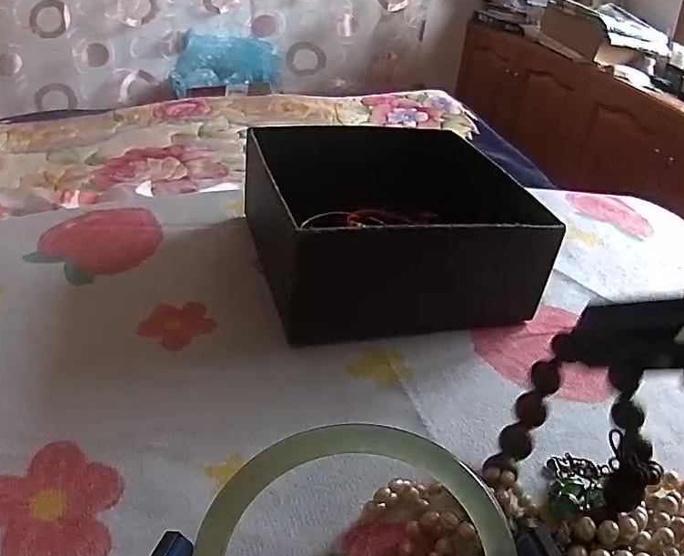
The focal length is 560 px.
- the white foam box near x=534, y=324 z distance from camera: White foam box not visible.
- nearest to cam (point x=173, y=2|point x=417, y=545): Point x=417, y=545.
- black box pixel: x=404, y=230
